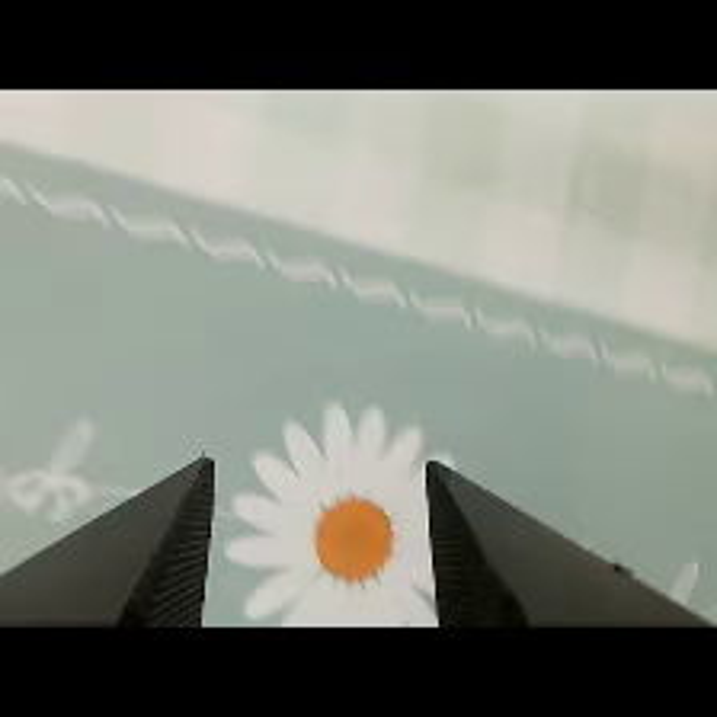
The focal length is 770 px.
Q1. I want to know how far the spot at pixel 411,347 is from the camera. Give it in centimetres.
A1. 37.0 cm

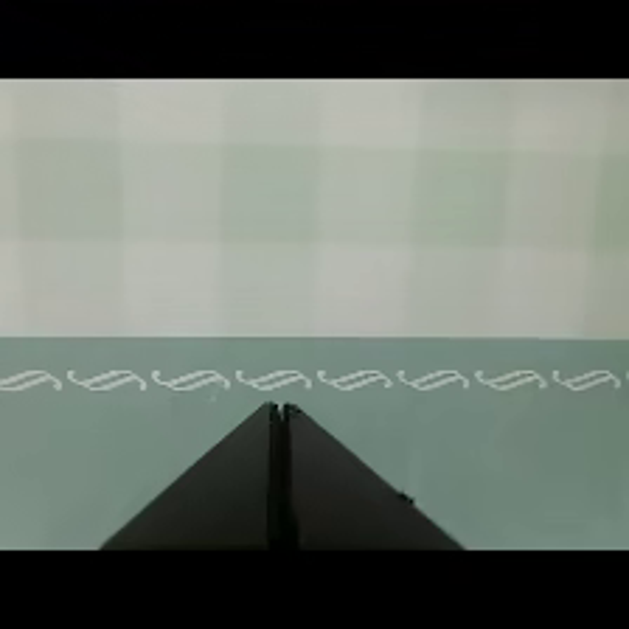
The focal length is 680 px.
Q2. I want to know how far the spot at pixel 613,315 is from the camera. Give it in centimetres.
A2. 30.2 cm

